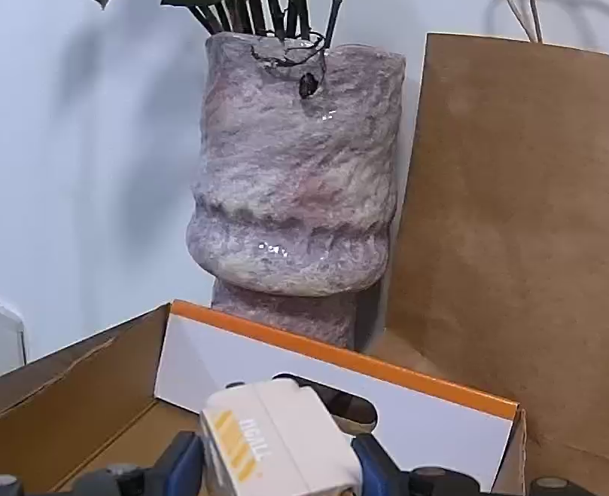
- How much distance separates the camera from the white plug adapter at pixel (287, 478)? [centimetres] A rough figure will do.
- Approx. 11 centimetres
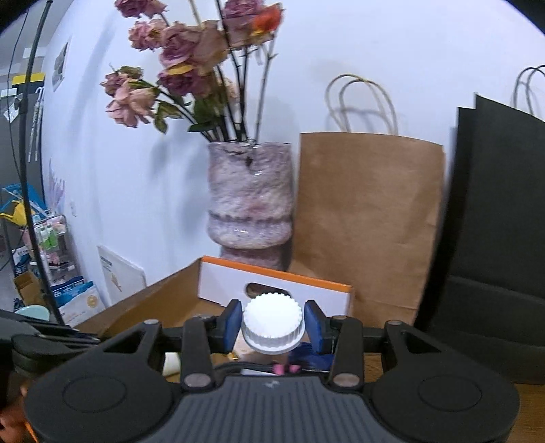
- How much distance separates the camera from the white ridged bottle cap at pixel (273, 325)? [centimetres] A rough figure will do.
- Approx. 12 centimetres
